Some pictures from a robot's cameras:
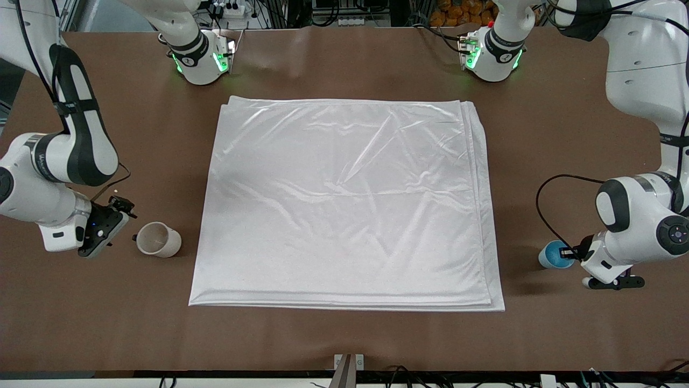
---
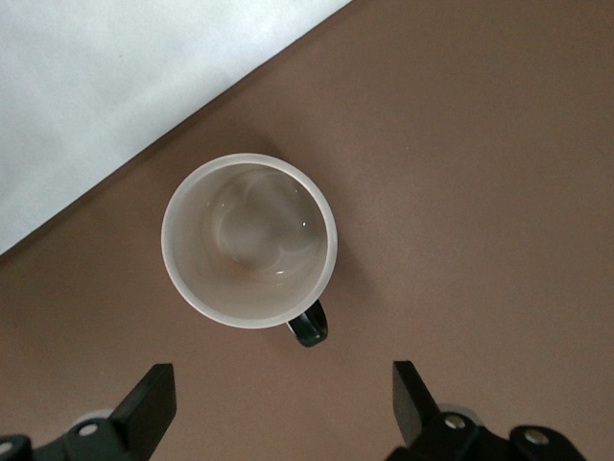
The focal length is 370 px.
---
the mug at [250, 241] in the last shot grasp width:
4 inches
